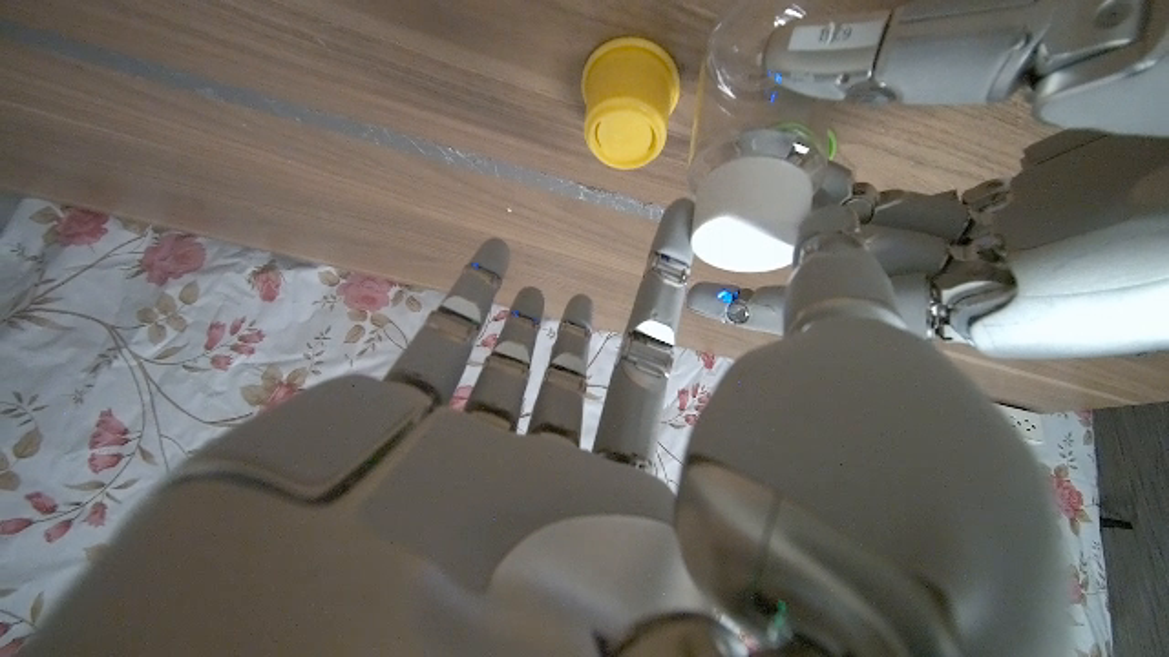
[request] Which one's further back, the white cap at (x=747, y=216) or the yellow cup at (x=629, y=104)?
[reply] yellow cup
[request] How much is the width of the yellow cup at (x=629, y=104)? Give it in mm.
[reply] 48
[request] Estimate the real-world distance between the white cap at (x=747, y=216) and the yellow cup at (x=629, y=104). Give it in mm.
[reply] 107
